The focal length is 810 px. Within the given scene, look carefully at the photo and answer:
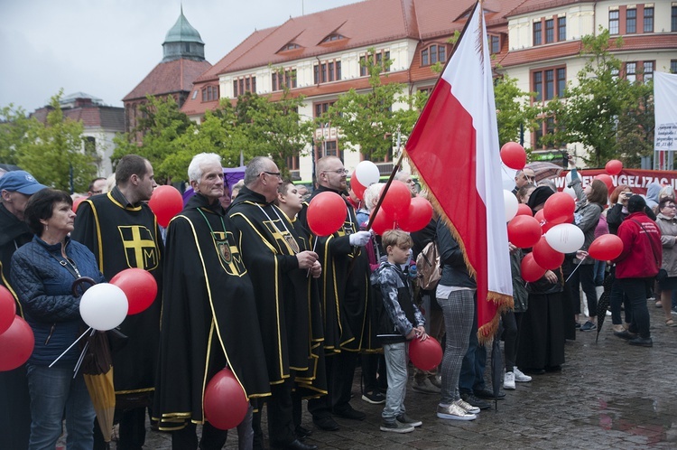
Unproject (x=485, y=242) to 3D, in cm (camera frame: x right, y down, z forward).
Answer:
(114, 14, 628)

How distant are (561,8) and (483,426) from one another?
4919 cm

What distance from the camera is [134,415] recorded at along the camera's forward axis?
19.3ft

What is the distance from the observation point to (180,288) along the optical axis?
5250 millimetres

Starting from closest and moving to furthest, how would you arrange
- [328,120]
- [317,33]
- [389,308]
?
[389,308] → [328,120] → [317,33]

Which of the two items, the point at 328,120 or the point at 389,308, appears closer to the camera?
the point at 389,308

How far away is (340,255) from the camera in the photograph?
269 inches

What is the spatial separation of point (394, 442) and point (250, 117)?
49721 mm

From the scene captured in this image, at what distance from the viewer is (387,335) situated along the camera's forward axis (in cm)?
673

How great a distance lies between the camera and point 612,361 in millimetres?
9766

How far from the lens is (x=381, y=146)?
4562 cm

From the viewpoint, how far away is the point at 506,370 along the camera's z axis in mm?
8570

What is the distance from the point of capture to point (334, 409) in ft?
23.8

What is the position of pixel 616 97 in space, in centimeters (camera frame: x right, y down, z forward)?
(1115, -513, 3234)

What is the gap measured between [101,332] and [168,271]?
2.11ft

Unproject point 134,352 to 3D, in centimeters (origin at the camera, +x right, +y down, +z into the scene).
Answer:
(-142, 89, 558)

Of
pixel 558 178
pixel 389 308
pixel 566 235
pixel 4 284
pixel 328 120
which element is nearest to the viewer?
pixel 4 284

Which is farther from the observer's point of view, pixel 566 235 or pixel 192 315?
pixel 566 235

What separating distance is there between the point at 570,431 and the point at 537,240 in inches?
73.4

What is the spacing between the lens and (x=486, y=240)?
247 inches

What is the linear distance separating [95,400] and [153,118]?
191ft

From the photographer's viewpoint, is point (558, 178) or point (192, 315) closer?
point (192, 315)

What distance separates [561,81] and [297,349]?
164 feet
